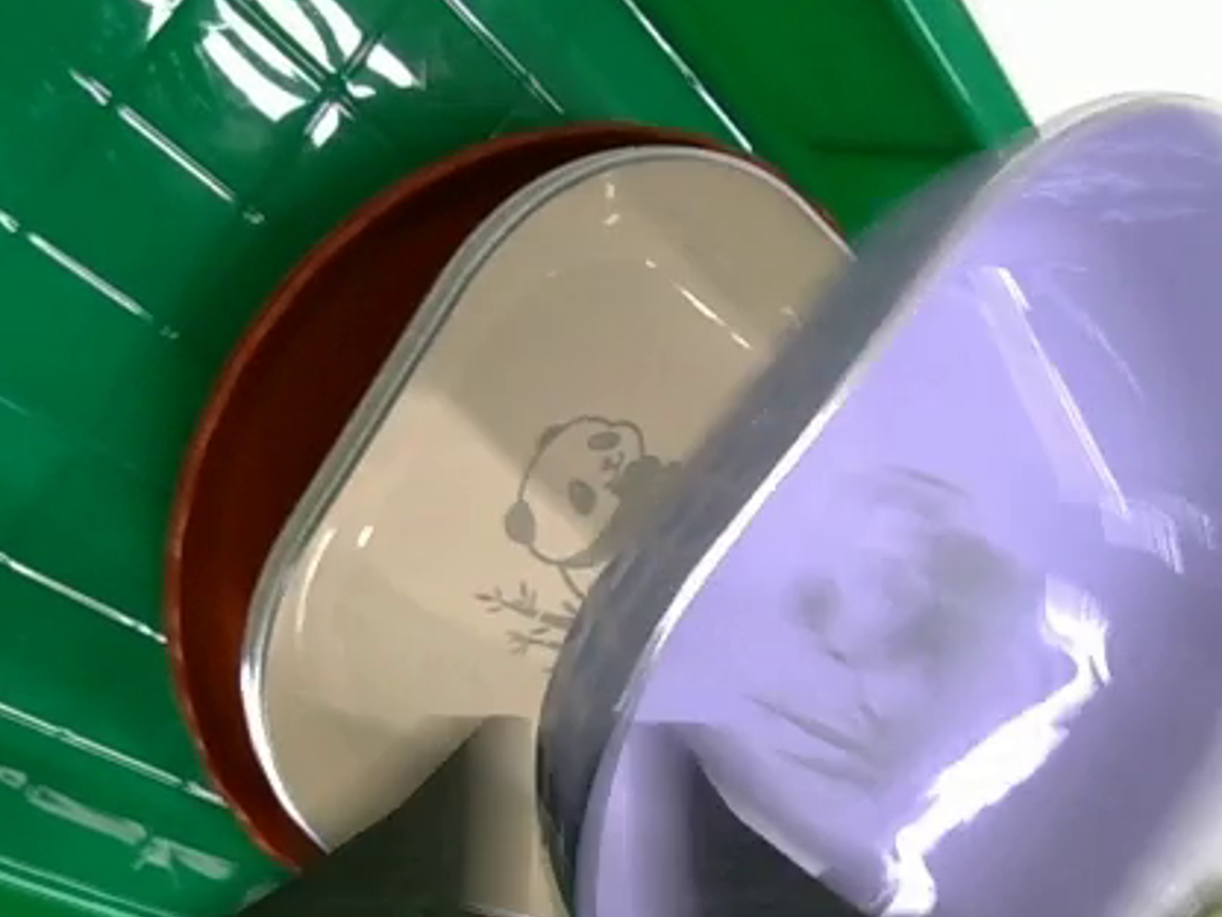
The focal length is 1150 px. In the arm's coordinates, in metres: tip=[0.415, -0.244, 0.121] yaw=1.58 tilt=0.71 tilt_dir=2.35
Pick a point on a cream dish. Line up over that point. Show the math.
Cream dish: at (436, 480)
Where the gripper would land: (399, 588)
Gap right in the picture ≈ 0.008 m
Gap up in the picture ≈ 0.018 m
Picture right, in the arm's axes = (cos(yaw), sin(yaw)) = (cos(1.58), sin(1.58)) = (-0.009, 1.000)
Picture up, in the arm's axes = (-sin(yaw), cos(yaw)) = (-1.000, -0.009)
Move = gap right · picture right + gap up · picture up = 0.008 · (-0.009, 1.000) + 0.018 · (-1.000, -0.009) = (-0.018, 0.008) m
Goal = tip + move = (0.415, -0.244) + (-0.018, 0.008) = (0.397, -0.236) m
Distance to move = √((-0.018)² + 0.008²) = 0.01970 m
Lined up before moving (within 0.02 m)? 0.01970 < 0.02, so yes
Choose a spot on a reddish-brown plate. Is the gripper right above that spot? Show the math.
Reddish-brown plate: at (230, 524)
Where the gripper would land: (399, 588)
Gap right in the picture ≈ -0.023 m
Gap up in the picture ≈ 0.012 m
Picture right, in the arm's axes = (cos(yaw), sin(yaw)) = (cos(1.58), sin(1.58)) = (-0.009, 1.000)
Picture up, in the arm's axes = (-sin(yaw), cos(yaw)) = (-1.000, -0.009)
Move = gap right · picture right + gap up · picture up = -0.023 · (-0.009, 1.000) + 0.012 · (-1.000, -0.009) = (-0.012, -0.023) m
Goal = tip + move = (0.415, -0.244) + (-0.012, -0.023) = (0.403, -0.267) m
Distance to move = √((-0.012)² + (-0.023)²) = 0.026 m
Lined up (within 0.02 m)? 0.026 ≥ 0.02, so no
